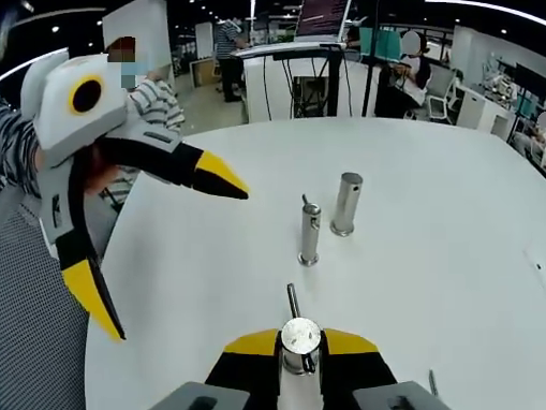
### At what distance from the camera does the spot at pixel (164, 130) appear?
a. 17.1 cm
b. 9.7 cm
a.

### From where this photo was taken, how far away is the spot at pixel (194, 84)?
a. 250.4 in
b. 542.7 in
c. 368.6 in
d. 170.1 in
d.

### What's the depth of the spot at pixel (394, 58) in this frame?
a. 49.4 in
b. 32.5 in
a.

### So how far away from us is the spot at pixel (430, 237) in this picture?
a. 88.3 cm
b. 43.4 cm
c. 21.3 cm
c.

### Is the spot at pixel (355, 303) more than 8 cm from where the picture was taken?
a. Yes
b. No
a.

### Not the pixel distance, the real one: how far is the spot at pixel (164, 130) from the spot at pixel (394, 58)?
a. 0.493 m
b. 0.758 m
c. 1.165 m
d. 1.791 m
d.

